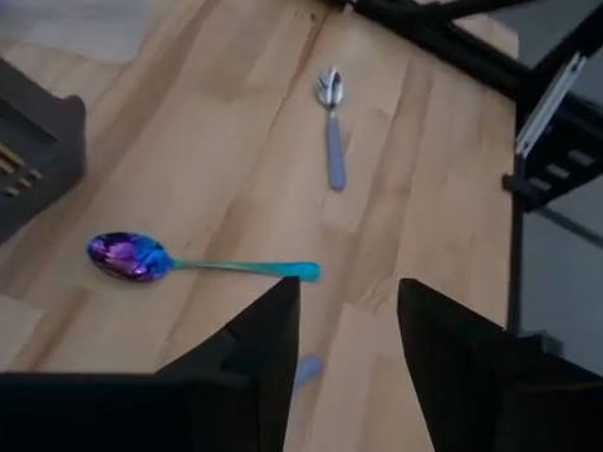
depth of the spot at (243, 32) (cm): 51.7
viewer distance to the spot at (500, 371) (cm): 6.0
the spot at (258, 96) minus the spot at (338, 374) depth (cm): 10.7
